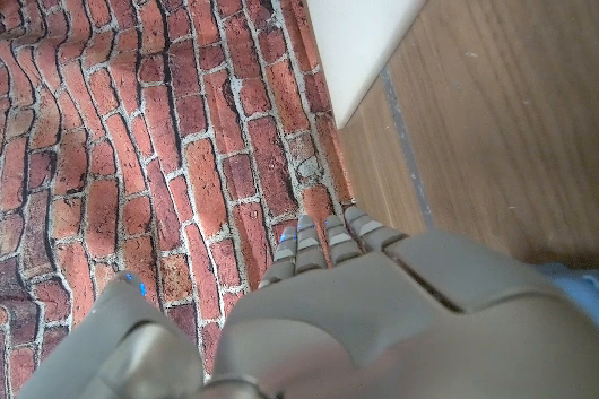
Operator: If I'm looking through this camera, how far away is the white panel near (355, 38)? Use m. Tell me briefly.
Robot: 0.271 m or so.
